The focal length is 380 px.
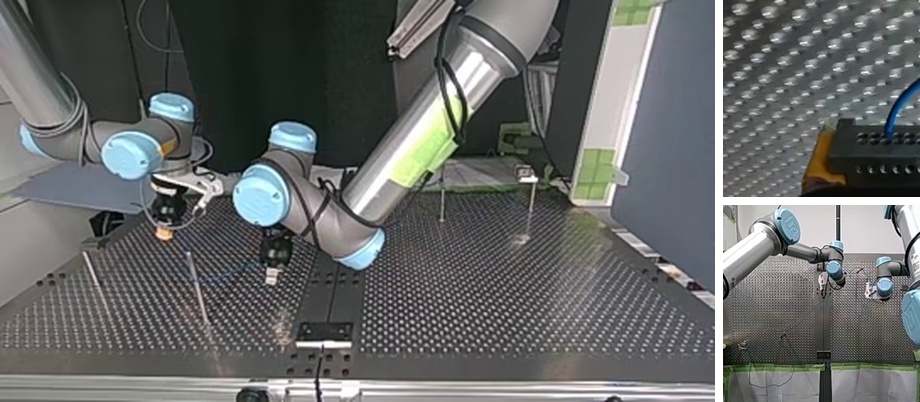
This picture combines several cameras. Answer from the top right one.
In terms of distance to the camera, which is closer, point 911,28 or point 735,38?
point 911,28

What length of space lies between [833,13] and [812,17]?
1.5cm

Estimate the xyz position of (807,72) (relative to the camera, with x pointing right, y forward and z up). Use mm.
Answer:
(-9, 283, 19)

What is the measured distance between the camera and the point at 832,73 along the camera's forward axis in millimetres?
277

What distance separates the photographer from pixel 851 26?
24.2cm

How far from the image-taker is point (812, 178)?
4.41 inches

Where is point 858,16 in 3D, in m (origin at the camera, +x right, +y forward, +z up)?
(0.022, 0.235, 0.051)

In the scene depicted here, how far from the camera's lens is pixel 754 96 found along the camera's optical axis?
32.1cm

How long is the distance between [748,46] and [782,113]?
6.7 cm

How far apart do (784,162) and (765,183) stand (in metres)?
0.05

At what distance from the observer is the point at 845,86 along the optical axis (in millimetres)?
281

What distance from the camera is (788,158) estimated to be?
1.220ft

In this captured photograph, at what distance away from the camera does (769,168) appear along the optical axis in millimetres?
395

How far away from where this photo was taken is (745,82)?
31.2cm

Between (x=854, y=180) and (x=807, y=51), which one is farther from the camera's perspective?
(x=807, y=51)

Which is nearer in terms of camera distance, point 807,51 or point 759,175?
point 807,51

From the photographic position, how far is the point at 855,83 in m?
0.28

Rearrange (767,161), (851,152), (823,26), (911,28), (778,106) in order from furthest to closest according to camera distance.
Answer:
1. (767,161)
2. (778,106)
3. (823,26)
4. (911,28)
5. (851,152)

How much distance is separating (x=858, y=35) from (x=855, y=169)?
0.486 feet

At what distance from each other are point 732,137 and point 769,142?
35 mm

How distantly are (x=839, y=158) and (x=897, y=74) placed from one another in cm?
15.7

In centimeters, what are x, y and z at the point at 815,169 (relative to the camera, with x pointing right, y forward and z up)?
(-0.2, 11.4, -2.0)

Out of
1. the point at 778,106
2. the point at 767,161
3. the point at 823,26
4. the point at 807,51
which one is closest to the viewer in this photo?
the point at 823,26
